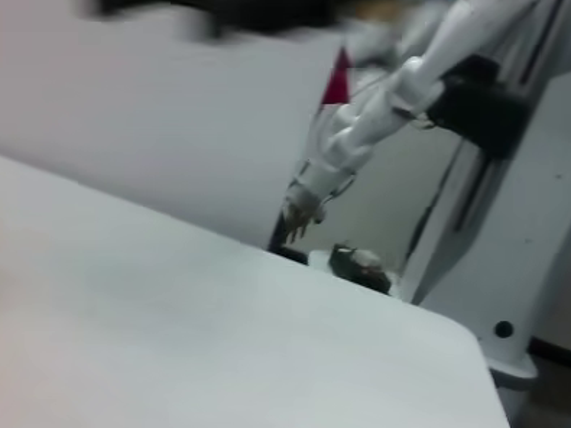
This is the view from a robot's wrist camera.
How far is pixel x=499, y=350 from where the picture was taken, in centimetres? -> roughly 211.7 centimetres
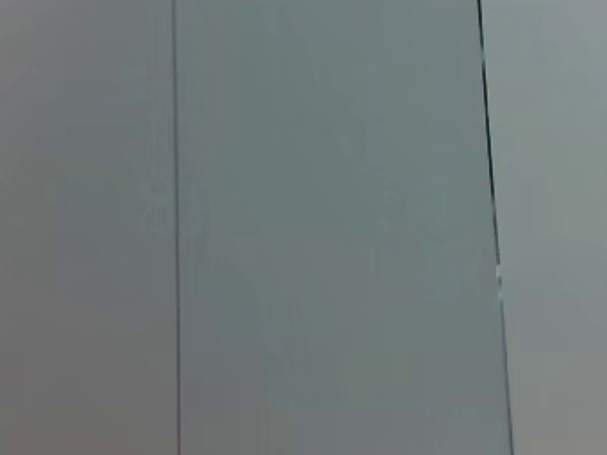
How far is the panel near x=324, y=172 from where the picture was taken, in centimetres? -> roughly 73.6 centimetres
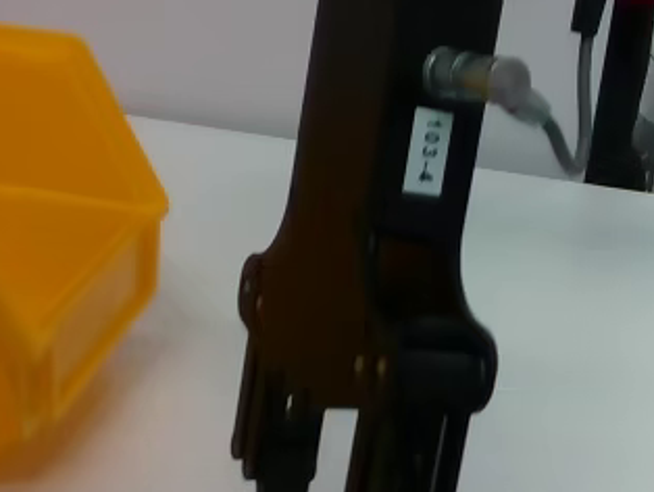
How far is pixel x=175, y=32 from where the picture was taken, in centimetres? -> roughly 82.0 centimetres
